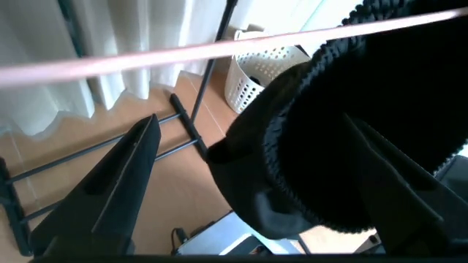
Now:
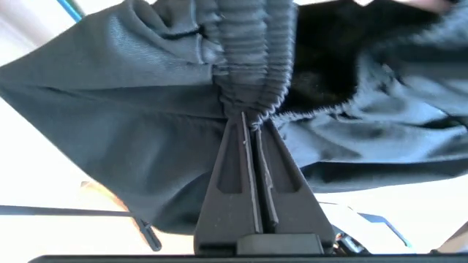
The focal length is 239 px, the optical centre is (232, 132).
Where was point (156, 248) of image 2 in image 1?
[28, 252]
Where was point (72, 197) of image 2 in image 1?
out of view
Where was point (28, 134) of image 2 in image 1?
out of view
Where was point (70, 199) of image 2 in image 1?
out of view
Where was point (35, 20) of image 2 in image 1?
out of view
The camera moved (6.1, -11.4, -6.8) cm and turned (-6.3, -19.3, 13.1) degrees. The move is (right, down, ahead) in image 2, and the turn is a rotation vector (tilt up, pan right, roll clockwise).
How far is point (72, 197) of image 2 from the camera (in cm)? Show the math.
Match in image 1: out of view, so can't triangulate
Depth ~ 123.3 cm
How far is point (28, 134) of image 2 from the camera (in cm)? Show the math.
Match in image 1: out of view, so can't triangulate
Depth ~ 79.2 cm
